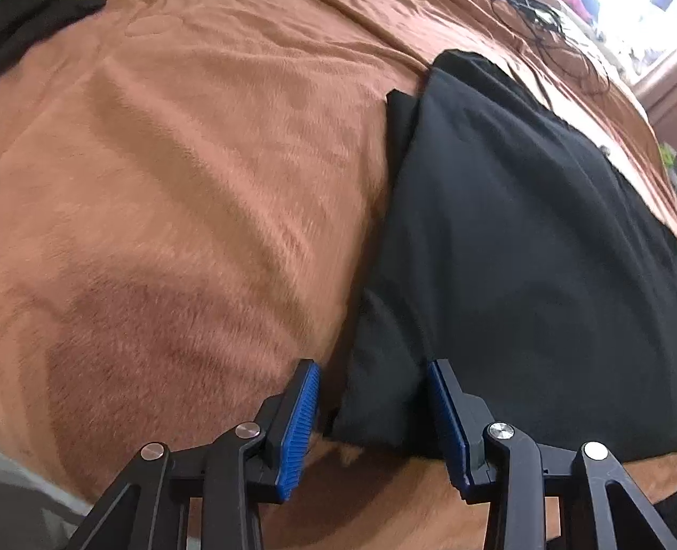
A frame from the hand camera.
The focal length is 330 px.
Checking: how far is the black garment at x=527, y=258 from the spot at pixel x=522, y=395? Answer in a sentence. -> A straight line from the black garment at x=527, y=258 to the spot at pixel x=522, y=395 would be 7.5 cm long.
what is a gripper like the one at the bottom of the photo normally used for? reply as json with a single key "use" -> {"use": "grasping and holding objects"}
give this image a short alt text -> gripper beside folded black cloth
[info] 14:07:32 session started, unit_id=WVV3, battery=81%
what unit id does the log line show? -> the unit id is WVV3.
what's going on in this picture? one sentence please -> a robot gripper with blue-lined fingers is reaching toward a folded piece of black fabric lying on a fuzzy orange-brown cloth.
